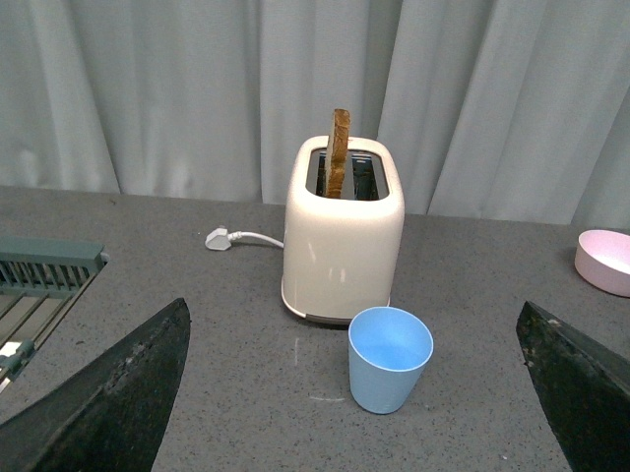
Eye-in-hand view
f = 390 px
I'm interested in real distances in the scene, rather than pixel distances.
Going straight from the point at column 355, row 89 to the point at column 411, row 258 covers 11.0in.
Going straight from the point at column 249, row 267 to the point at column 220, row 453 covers 10.6in.
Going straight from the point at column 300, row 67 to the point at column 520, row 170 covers 16.1in.
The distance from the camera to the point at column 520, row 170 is 26.5in.
